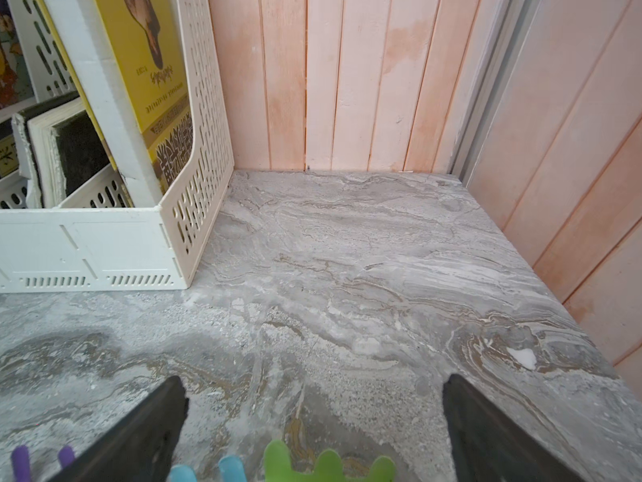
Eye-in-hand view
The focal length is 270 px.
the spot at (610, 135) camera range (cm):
25.7
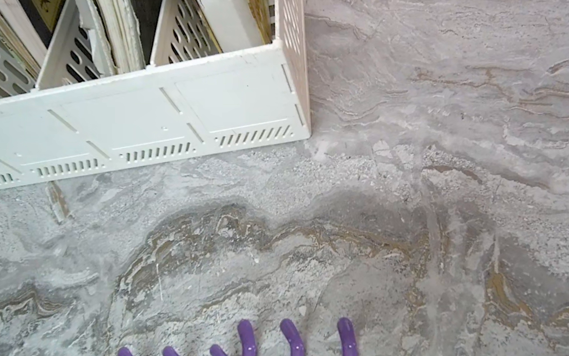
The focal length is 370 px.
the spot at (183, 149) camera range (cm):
31.3
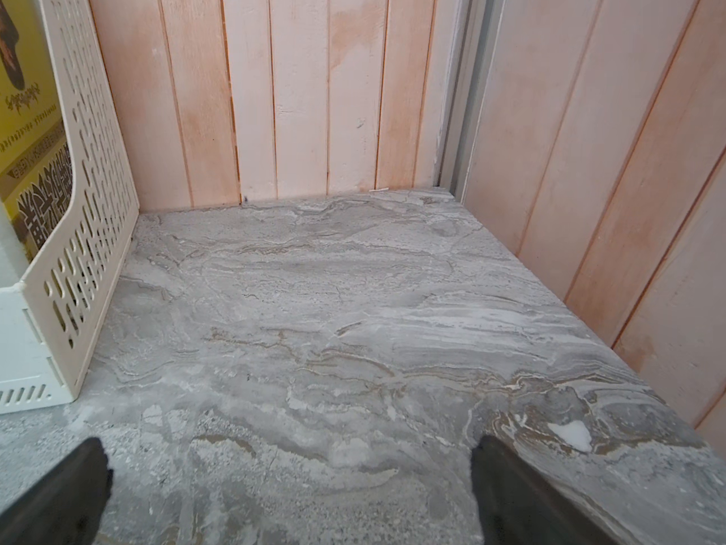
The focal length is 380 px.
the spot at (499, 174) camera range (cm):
44.6
